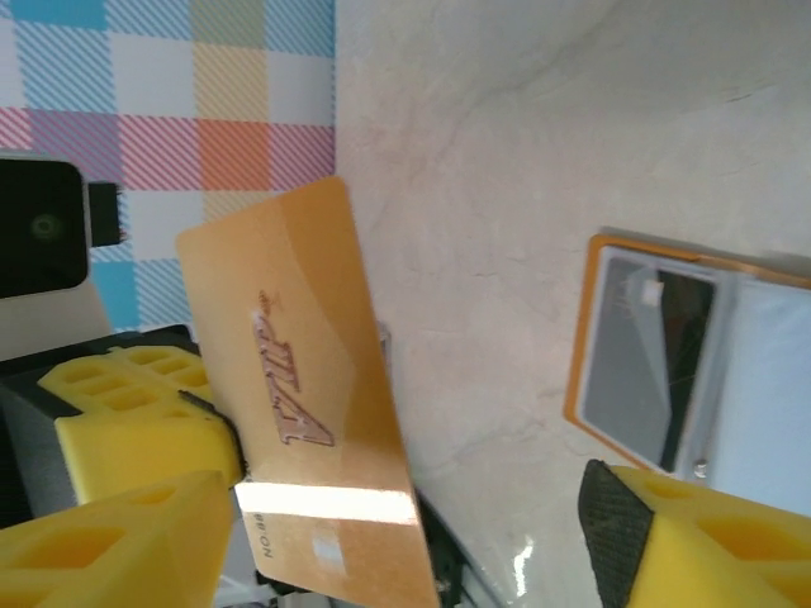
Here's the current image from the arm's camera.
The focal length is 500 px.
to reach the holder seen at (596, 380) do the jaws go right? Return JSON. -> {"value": true}
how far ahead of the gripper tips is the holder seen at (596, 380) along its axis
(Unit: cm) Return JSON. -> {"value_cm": 14.1}
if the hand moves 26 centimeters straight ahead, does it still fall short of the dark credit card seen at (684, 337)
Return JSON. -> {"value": false}
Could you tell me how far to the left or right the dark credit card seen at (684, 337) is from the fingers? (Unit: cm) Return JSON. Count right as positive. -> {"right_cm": 11.5}
